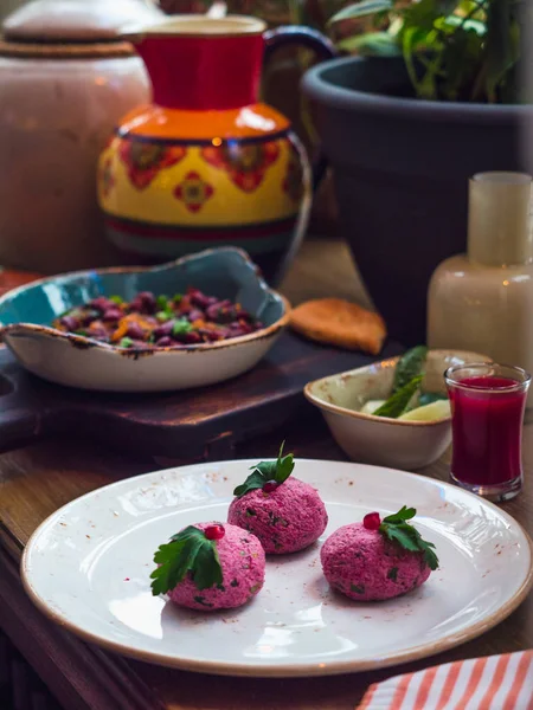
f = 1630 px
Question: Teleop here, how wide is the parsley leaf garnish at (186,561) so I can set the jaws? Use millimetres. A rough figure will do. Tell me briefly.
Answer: The parsley leaf garnish at (186,561) is roughly 35 millimetres across.

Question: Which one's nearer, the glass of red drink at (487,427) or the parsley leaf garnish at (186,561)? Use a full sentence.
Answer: From the camera's viewpoint, the closer of the glass of red drink at (487,427) and the parsley leaf garnish at (186,561) is the parsley leaf garnish.

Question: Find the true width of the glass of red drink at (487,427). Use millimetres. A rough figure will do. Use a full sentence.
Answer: The physical width of the glass of red drink at (487,427) comes out to 39 millimetres.

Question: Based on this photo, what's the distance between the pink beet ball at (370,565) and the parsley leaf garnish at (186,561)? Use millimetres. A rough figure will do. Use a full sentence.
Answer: The Euclidean distance from the pink beet ball at (370,565) to the parsley leaf garnish at (186,561) measures 91 millimetres.

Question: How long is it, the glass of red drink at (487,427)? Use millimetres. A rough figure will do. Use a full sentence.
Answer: The real-world length of the glass of red drink at (487,427) comes to approximately 78 millimetres.

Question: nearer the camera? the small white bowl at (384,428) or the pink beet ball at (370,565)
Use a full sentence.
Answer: Of the small white bowl at (384,428) and the pink beet ball at (370,565), nearest the camera position is the pink beet ball.

